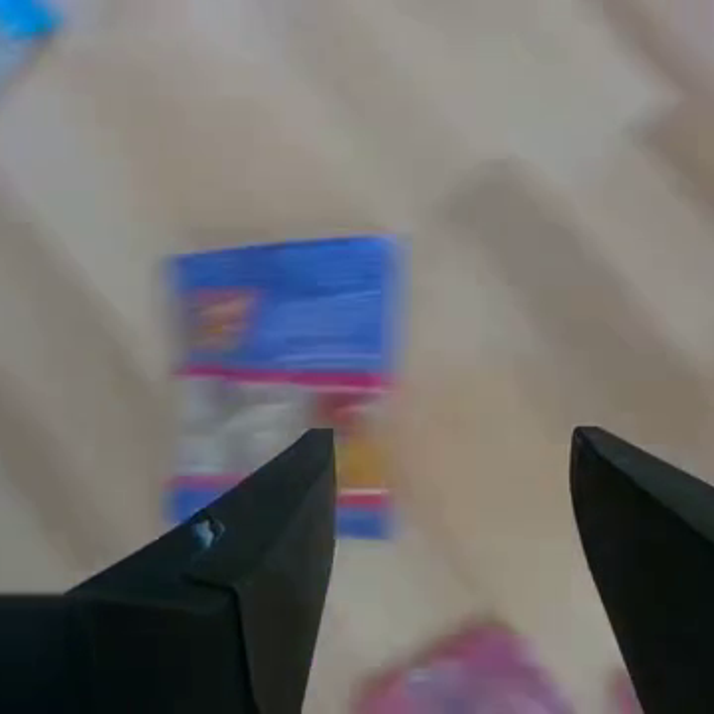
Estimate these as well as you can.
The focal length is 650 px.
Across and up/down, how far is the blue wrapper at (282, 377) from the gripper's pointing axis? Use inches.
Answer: Left by 2.0 in, down by 0.8 in
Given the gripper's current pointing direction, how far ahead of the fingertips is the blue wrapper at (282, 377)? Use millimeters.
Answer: 86 mm
